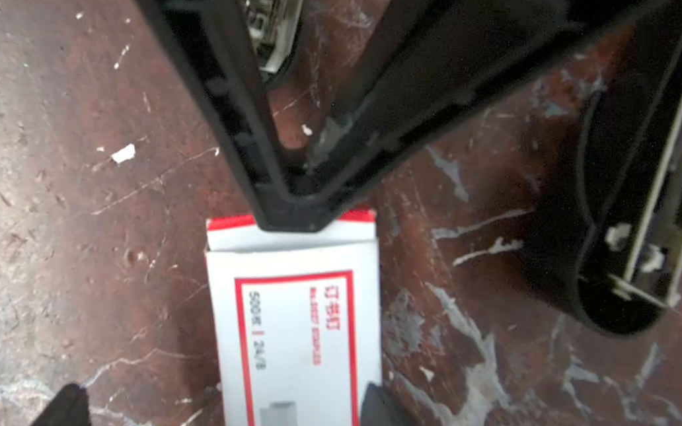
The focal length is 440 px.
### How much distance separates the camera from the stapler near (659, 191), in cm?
14.5 centimeters

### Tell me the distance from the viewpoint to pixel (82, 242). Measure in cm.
12.5 centimeters

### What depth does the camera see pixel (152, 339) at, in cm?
13.4 centimeters

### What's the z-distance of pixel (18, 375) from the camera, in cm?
12.2 centimeters

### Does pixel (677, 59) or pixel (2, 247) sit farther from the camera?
pixel (677, 59)

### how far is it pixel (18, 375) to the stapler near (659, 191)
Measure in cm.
18.7 centimeters

